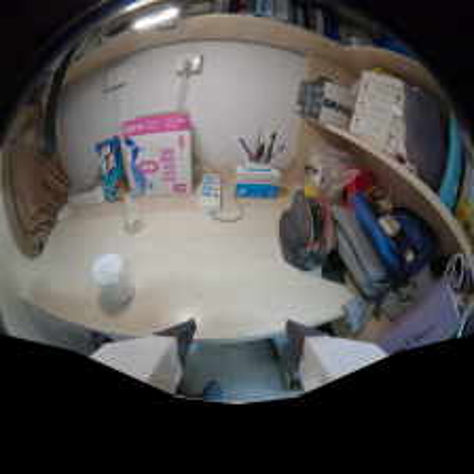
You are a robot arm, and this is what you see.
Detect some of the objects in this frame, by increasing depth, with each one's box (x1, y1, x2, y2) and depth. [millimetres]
- white tissue roll: [93, 254, 135, 303], 273 mm
- blue bag: [349, 190, 404, 277], 276 mm
- dark gray pouch: [330, 205, 394, 298], 322 mm
- dark gray pouch: [279, 188, 336, 271], 368 mm
- clear glass bottle: [123, 193, 146, 235], 425 mm
- pink and white box: [123, 112, 193, 197], 472 mm
- blue snack bag: [95, 135, 129, 201], 489 mm
- white power strip: [199, 174, 222, 214], 551 mm
- blue and white box: [235, 165, 281, 199], 577 mm

